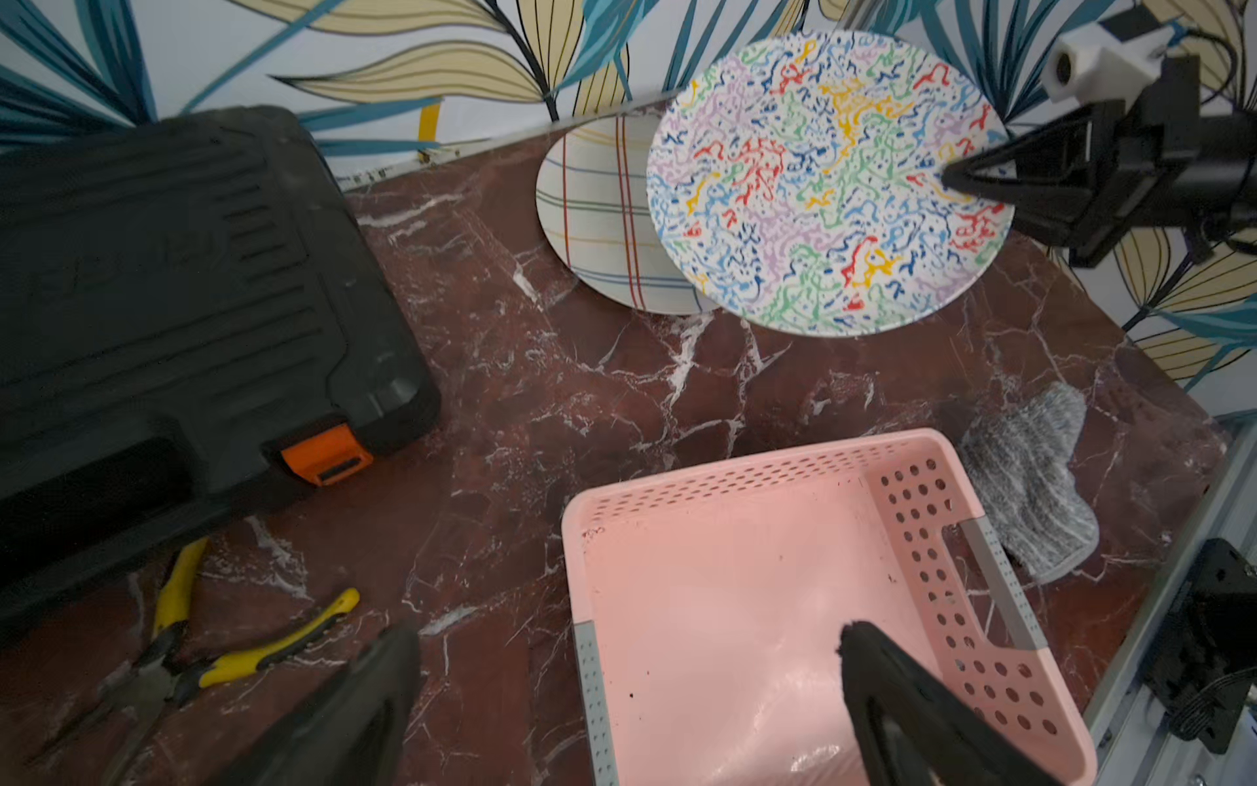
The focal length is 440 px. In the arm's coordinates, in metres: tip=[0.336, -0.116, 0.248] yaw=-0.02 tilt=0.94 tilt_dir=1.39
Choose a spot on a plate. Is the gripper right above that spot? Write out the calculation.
Plate: at (814, 224)
Going straight down, the gripper lands at: (555, 628)
Error right in the picture ~ 0.160 m
Error up in the picture ~ 0.244 m
Picture right, in the arm's axes = (cos(yaw), sin(yaw)) = (cos(-0.02), sin(-0.02)) = (1.000, -0.020)
Picture up, in the arm's axes = (-sin(yaw), cos(yaw)) = (0.020, 1.000)
Move = error right * picture right + error up * picture up = 0.160 * (1.000, -0.020) + 0.244 * (0.020, 1.000) = (0.165, 0.241) m
Target = tip + move = (0.336, -0.116) + (0.165, 0.241) = (0.501, 0.125) m
Distance to move = sqrt(0.165**2 + 0.241**2) = 0.292 m
Lined up (within 0.02 m)? 0.292 >= 0.02, so no
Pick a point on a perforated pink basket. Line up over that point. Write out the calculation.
Perforated pink basket: at (727, 563)
Going straight down, the gripper lands at: (555, 628)
Error right in the picture ~ 0.130 m
Error up in the picture ~ 0.042 m
Picture right, in the arm's axes = (cos(yaw), sin(yaw)) = (cos(-0.02), sin(-0.02)) = (1.000, -0.020)
Picture up, in the arm's axes = (-sin(yaw), cos(yaw)) = (0.020, 1.000)
Move = error right * picture right + error up * picture up = 0.130 * (1.000, -0.020) + 0.042 * (0.020, 1.000) = (0.131, 0.039) m
Target = tip + move = (0.336, -0.116) + (0.131, 0.039) = (0.467, -0.077) m
Distance to move = sqrt(0.131**2 + 0.039**2) = 0.137 m
Lined up already (within 0.02 m)? 0.137 >= 0.02, so no
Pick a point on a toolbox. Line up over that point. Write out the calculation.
Toolbox: at (216, 374)
Going straight down, the gripper lands at: (555, 628)
Error right in the picture ~ -0.210 m
Error up in the picture ~ 0.125 m
Picture right, in the arm's axes = (cos(yaw), sin(yaw)) = (cos(-0.02), sin(-0.02)) = (1.000, -0.020)
Picture up, in the arm's axes = (-sin(yaw), cos(yaw)) = (0.020, 1.000)
Move = error right * picture right + error up * picture up = -0.210 * (1.000, -0.020) + 0.125 * (0.020, 1.000) = (-0.207, 0.129) m
Target = tip + move = (0.336, -0.116) + (-0.207, 0.129) = (0.129, 0.013) m
Distance to move = sqrt((-0.207)**2 + 0.129**2) = 0.244 m
Lined up already (within 0.02 m)? 0.244 >= 0.02, so no
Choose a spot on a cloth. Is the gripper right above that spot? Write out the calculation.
Cloth: at (1015, 449)
Going straight down, the gripper lands at: (555, 628)
Error right in the picture ~ 0.382 m
Error up in the picture ~ 0.128 m
Picture right, in the arm's axes = (cos(yaw), sin(yaw)) = (cos(-0.02), sin(-0.02)) = (1.000, -0.020)
Picture up, in the arm's axes = (-sin(yaw), cos(yaw)) = (0.020, 1.000)
Move = error right * picture right + error up * picture up = 0.382 * (1.000, -0.020) + 0.128 * (0.020, 1.000) = (0.385, 0.120) m
Target = tip + move = (0.336, -0.116) + (0.385, 0.120) = (0.721, 0.004) m
Distance to move = sqrt(0.385**2 + 0.120**2) = 0.403 m
Lined up (within 0.02 m)? 0.403 >= 0.02, so no
